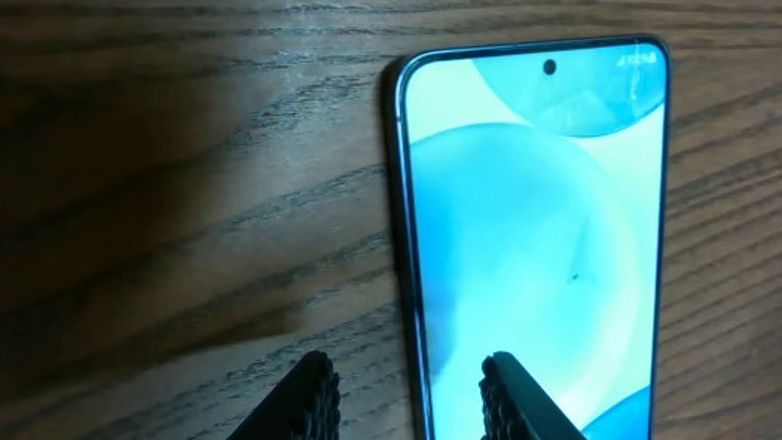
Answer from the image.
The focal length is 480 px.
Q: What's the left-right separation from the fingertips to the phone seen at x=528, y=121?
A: About 3.1 centimetres to the right.
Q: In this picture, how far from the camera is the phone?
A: Maybe 11.2 centimetres.
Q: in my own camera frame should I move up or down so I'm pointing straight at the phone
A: Up, in the image.
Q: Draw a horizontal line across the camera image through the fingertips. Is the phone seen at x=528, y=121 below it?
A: No.
